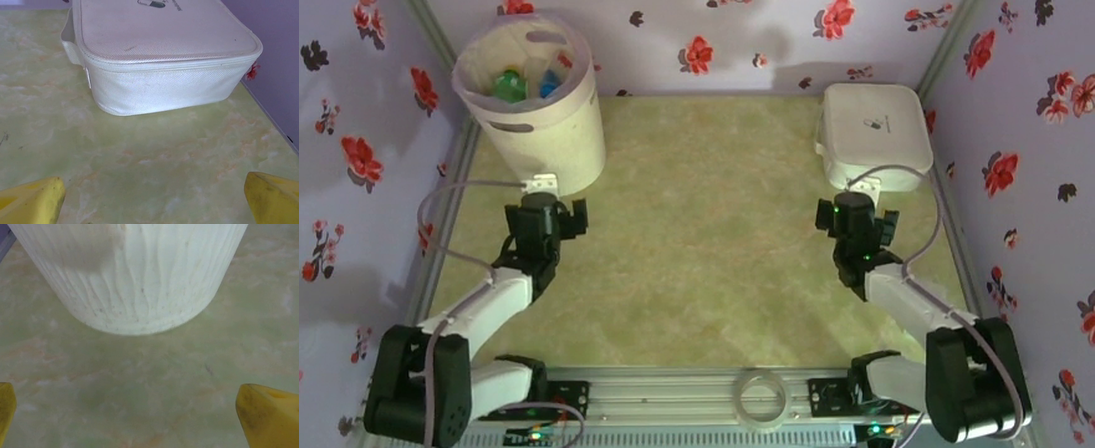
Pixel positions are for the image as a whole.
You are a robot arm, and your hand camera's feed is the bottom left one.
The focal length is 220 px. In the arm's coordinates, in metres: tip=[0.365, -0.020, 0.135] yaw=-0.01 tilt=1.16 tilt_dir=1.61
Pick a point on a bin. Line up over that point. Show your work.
Bin: pixel (128, 249)
Going straight down, the gripper lands at: (140, 430)
Offset right in the image ≈ 0.001 m
Offset up in the image ≈ 0.083 m
Image right, in the arm's axes = (cos(yaw), sin(yaw)) = (cos(-0.01), sin(-0.01)) = (1.000, -0.010)
Image up, in the arm's axes = (-sin(yaw), cos(yaw)) = (0.010, 1.000)
Move = offset right · image right + offset up · image up = 0.001 · (1.000, -0.010) + 0.083 · (0.010, 1.000) = (0.002, 0.083) m
Target = tip + move = (0.365, -0.020) + (0.002, 0.083) = (0.367, 0.063) m
Length of the move = √(0.002² + 0.083²) = 0.083 m
Lined up to begin with (within 0.02 m)? 0.083 ≥ 0.02, so no
